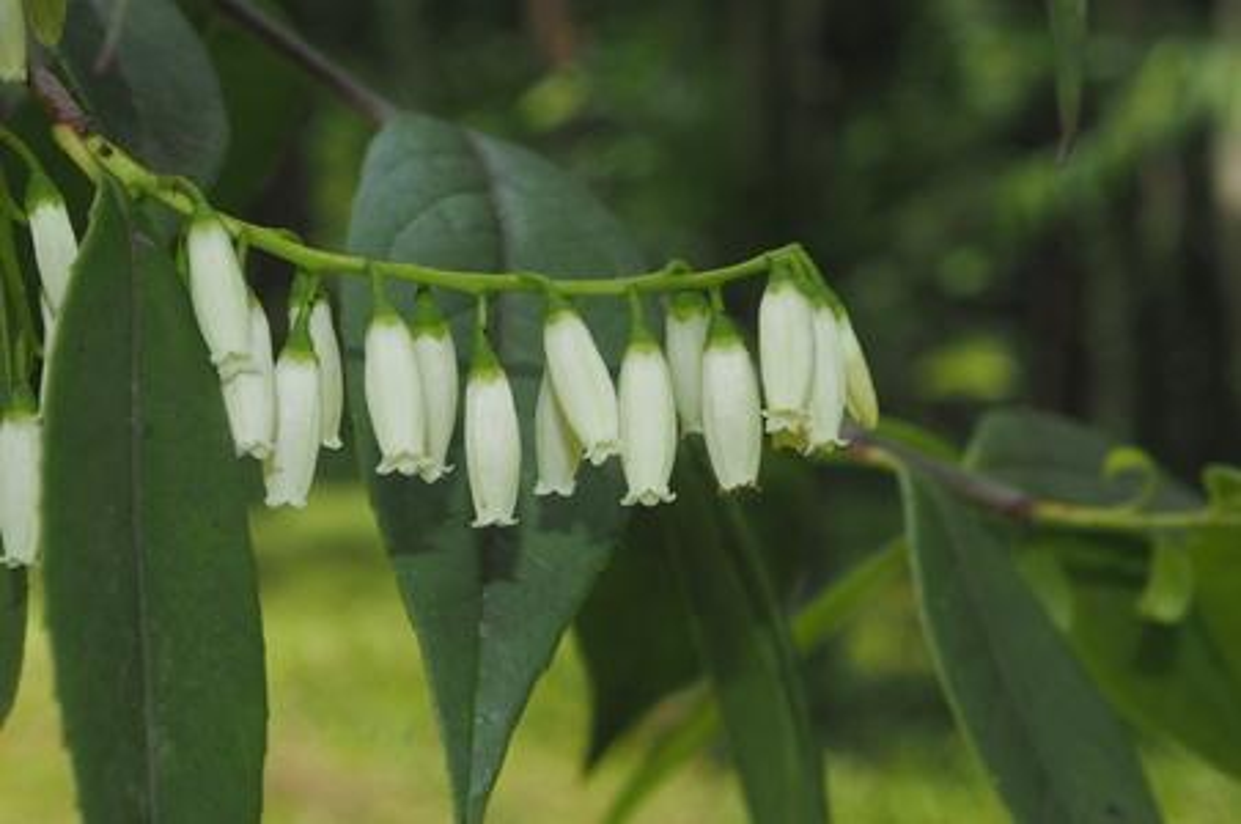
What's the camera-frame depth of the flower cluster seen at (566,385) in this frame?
About 27.6 centimetres.

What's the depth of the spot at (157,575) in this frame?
About 24.4 centimetres.

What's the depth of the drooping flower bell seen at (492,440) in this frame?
About 27.8 centimetres.

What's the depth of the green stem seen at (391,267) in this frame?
About 26.8 centimetres.

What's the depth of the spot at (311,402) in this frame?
About 27.7 centimetres.

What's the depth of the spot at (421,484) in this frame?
About 27.6 centimetres.

